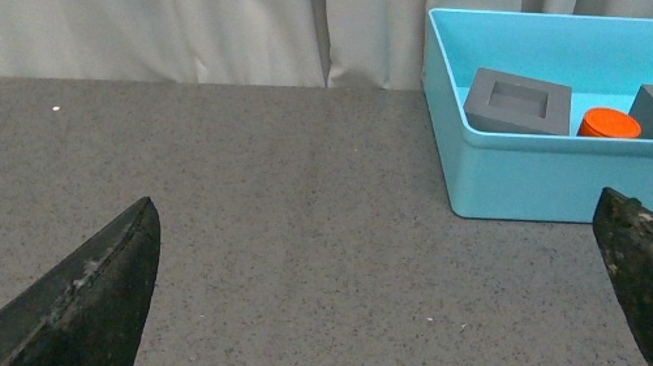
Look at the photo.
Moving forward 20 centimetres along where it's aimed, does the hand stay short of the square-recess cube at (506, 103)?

Yes.

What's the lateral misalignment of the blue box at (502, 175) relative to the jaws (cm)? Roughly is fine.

14 centimetres right.

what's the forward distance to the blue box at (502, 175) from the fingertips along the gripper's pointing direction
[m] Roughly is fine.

0.27 metres.

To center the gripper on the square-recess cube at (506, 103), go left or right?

Right.

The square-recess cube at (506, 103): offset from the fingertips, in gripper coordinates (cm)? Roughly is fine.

16 centimetres right, 17 centimetres down, 35 centimetres forward.

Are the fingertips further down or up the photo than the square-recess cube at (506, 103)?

Down.

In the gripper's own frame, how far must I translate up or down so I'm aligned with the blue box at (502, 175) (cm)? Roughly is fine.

19 centimetres down.

